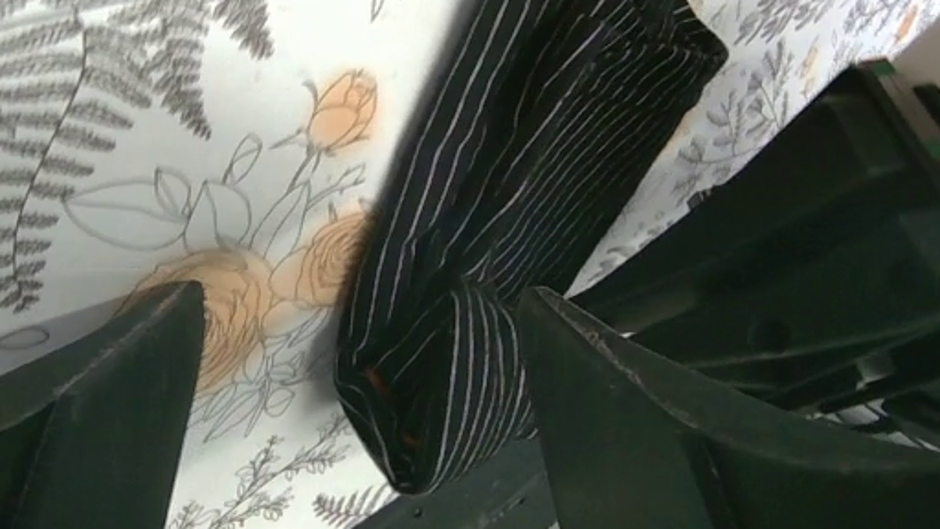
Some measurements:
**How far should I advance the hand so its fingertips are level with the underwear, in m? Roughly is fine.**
around 0.04 metres

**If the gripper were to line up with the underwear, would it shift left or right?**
right

